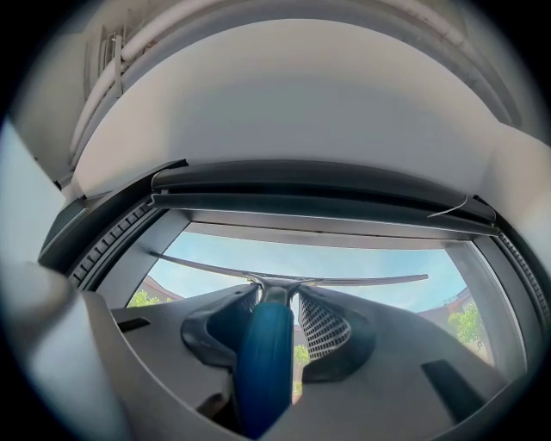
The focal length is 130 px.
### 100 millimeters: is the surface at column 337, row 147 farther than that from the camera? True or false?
true

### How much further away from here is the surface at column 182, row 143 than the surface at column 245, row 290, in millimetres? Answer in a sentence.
The camera's distance to the surface at column 182, row 143 is greater than its distance to the surface at column 245, row 290 by 133 millimeters.

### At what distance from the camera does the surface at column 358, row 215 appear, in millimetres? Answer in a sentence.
By my estimate, the surface at column 358, row 215 is 113 millimeters from the camera.

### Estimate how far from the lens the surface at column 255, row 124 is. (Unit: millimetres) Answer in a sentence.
Measured from the camera, the surface at column 255, row 124 is 192 millimeters away.

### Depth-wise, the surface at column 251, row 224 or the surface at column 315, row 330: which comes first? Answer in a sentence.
Between the surface at column 251, row 224 and the surface at column 315, row 330, the one closer to the camera is the surface at column 315, row 330.

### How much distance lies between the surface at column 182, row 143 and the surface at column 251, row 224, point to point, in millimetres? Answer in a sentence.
The distance from the surface at column 182, row 143 to the surface at column 251, row 224 is 244 millimeters.

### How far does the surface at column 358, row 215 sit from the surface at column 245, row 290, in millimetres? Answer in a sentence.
The segment joining the surface at column 245, row 290 and the surface at column 358, row 215 has a length of 118 millimeters.

